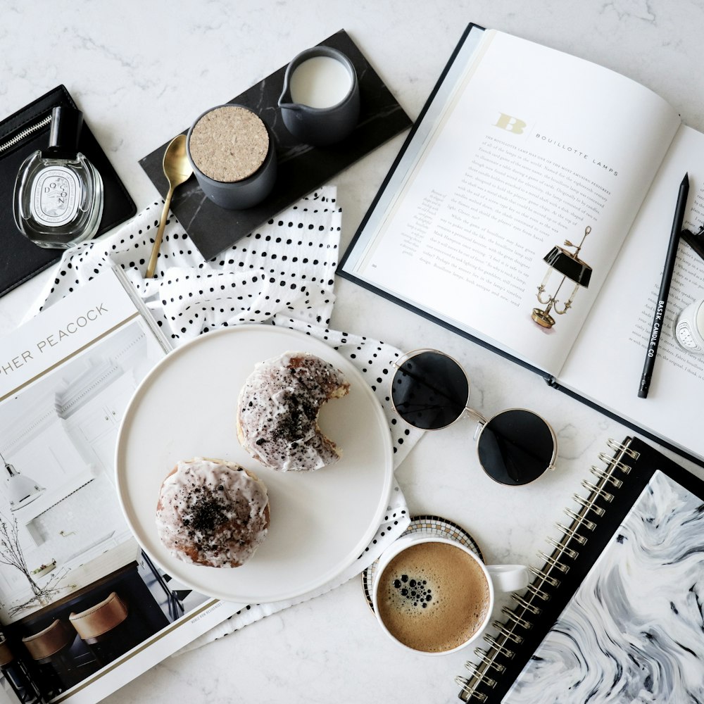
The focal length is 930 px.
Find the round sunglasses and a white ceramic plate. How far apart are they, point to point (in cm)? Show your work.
Round sunglasses: at (448, 401), depth ≈ 70.5 cm
White ceramic plate: at (295, 498), depth ≈ 70.2 cm
Difference across the image ≈ 13.8 cm
Depth difference = 70.5 − 70.2 = 0.3 cm
Total distance = √(difference across the image² + depth difference²) = √(13.8² + 0.3²) = 13.8 cm
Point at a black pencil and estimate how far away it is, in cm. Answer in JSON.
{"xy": [665, 288], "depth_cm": 70.0}
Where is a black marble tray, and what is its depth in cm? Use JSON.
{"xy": [289, 156], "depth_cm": 72.2}
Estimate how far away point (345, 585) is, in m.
0.714
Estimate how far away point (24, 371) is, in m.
0.714
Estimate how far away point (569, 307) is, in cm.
69.8
